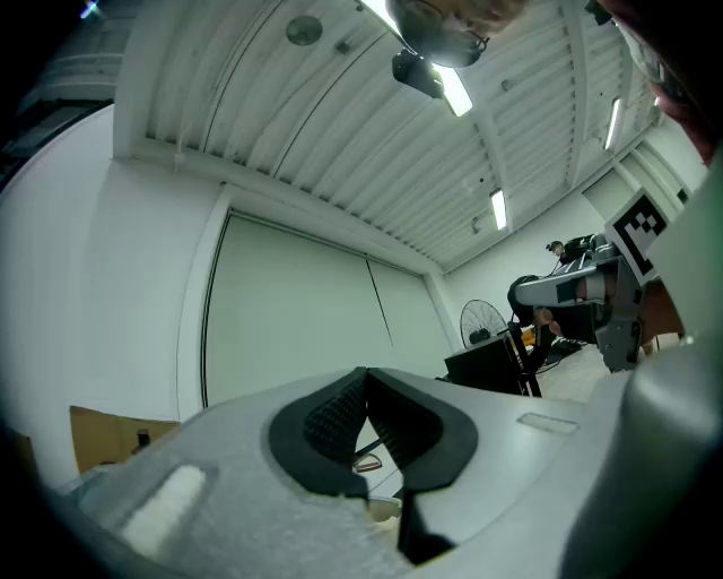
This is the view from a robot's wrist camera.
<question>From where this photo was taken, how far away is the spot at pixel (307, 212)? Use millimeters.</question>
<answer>Estimated at 1615 mm.</answer>
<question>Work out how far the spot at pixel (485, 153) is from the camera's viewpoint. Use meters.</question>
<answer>Looks like 1.482 m.</answer>
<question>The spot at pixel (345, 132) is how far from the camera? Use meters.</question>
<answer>Its depth is about 1.190 m.</answer>
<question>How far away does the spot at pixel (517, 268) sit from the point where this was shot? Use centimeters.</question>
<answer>The depth is 295.3 cm.</answer>
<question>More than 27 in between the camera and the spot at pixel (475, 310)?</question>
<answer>yes</answer>
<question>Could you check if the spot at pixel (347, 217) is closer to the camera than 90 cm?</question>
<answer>no</answer>
